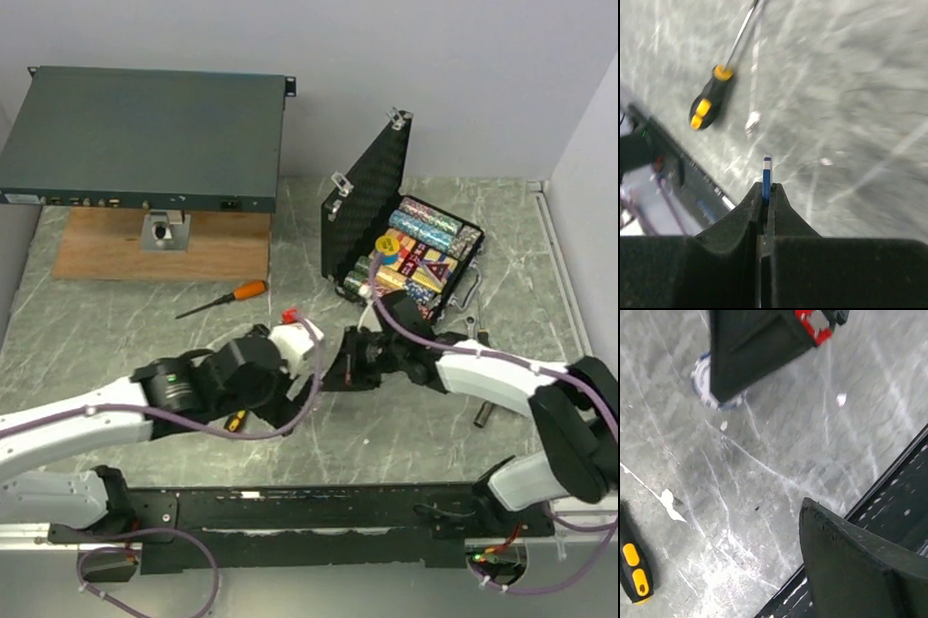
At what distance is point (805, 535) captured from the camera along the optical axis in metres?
0.140

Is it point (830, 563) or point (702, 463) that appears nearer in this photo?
point (830, 563)

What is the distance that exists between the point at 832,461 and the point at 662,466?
5.89 inches

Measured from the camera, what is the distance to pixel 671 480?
0.276 metres

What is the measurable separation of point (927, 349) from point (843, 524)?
26.3cm

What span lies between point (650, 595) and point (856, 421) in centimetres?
23.1

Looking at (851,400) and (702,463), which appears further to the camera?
(851,400)

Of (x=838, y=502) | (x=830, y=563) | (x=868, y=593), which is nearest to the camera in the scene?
(x=868, y=593)

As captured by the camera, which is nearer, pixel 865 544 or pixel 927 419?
pixel 865 544

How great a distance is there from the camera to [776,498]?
0.965ft

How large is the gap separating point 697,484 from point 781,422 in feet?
0.302

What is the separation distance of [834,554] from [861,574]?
0.020 meters

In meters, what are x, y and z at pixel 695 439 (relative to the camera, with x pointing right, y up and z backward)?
(-0.069, 0.021, -0.280)

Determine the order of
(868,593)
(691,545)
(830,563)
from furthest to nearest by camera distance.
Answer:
(691,545), (830,563), (868,593)

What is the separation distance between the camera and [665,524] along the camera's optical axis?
10.87 inches

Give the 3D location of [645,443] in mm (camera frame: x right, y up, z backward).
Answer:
(-111, 17, -272)

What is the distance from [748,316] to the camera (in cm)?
17.4

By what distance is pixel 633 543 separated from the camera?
256 mm

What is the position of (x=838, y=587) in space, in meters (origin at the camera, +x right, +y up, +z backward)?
(0.019, -0.037, -0.102)

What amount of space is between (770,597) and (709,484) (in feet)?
0.374

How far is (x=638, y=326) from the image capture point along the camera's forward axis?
269mm

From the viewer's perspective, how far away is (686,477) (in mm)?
279

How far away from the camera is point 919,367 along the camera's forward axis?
1.039 ft
